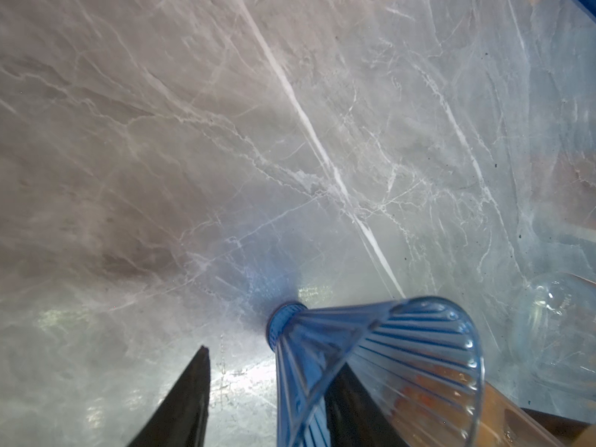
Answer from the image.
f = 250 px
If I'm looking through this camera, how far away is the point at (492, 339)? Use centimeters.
About 29.0 cm.

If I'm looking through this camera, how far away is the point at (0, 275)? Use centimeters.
About 8.5 cm.

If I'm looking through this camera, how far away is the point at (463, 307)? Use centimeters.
About 25.6 cm.

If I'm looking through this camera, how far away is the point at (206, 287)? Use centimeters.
About 12.8 cm.

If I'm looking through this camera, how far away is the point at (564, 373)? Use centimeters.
About 40.3 cm.

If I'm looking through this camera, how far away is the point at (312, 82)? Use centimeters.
About 14.8 cm.

